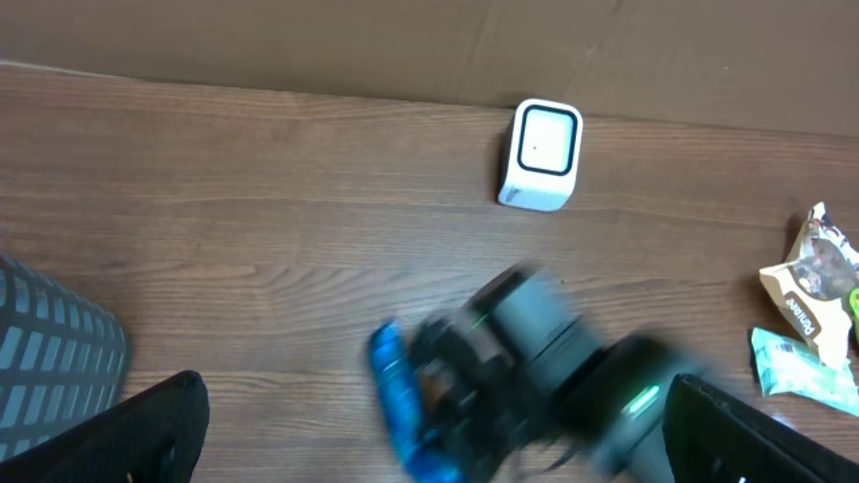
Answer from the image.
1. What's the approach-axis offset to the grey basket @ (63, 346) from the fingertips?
19.1 centimeters.
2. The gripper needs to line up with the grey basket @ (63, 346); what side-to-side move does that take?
Left 28.5 centimeters.
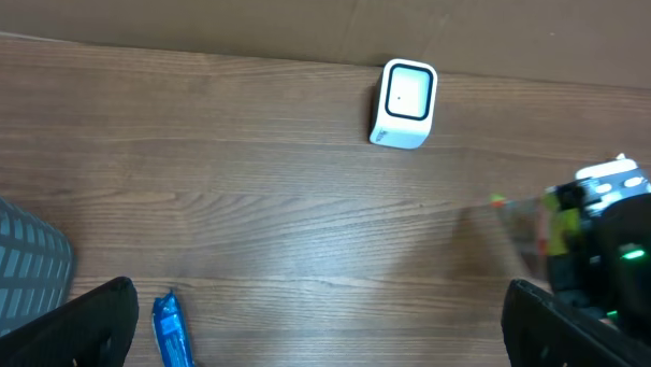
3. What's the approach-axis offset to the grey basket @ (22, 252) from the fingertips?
19.3 centimeters.
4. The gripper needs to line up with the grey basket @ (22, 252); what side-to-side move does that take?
Left 28.4 centimeters.
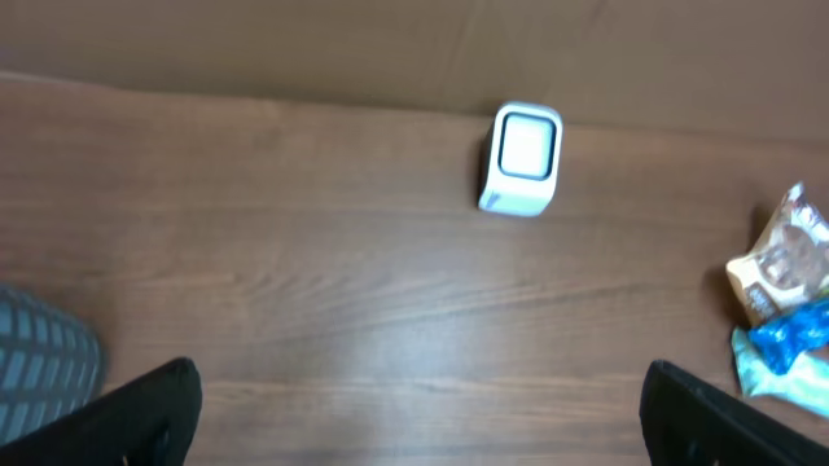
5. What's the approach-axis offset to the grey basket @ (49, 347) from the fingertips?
18.7 centimeters.
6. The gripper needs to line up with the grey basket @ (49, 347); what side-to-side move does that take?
Left 29.4 centimeters.
